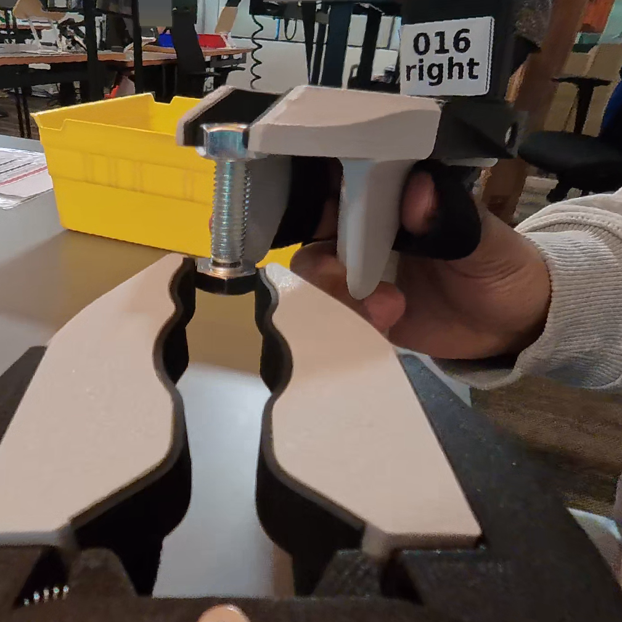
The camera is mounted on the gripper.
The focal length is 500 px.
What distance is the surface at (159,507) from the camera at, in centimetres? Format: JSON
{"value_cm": 6.9}
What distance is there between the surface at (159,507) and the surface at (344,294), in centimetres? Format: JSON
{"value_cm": 13.9}
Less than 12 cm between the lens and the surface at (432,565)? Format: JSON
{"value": true}
